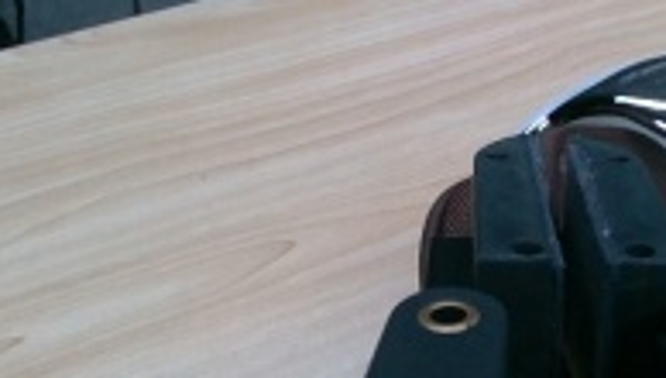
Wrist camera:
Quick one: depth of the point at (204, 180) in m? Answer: 0.323 m.
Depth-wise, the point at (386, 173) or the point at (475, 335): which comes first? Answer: The point at (475, 335).
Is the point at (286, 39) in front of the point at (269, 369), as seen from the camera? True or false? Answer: False.
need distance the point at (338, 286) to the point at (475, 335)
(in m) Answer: 0.210 m.
